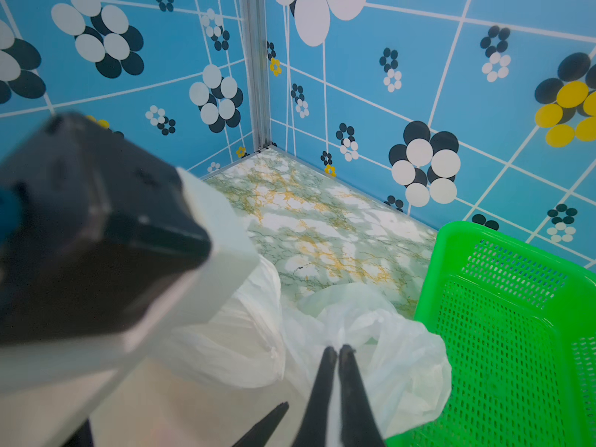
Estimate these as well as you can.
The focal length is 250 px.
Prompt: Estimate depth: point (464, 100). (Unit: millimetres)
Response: Approximately 392 mm.

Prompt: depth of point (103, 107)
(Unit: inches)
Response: Approximately 19.3 in.

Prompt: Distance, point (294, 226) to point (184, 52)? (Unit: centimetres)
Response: Approximately 39.7 cm.

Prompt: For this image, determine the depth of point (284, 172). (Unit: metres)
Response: Approximately 0.642 m.

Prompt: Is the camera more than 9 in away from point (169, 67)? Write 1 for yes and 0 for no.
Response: 1

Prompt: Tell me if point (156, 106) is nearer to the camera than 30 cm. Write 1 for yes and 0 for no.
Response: 0

